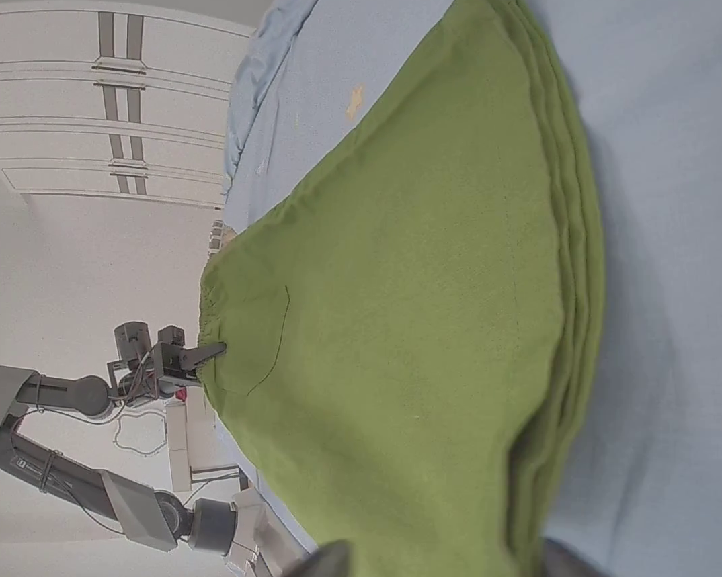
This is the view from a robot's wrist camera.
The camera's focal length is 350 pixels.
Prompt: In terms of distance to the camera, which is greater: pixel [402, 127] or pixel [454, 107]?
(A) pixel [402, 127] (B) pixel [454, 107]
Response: A

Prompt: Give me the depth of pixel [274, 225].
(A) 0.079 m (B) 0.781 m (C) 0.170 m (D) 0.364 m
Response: D

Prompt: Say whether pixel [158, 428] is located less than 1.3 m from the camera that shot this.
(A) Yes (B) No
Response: B

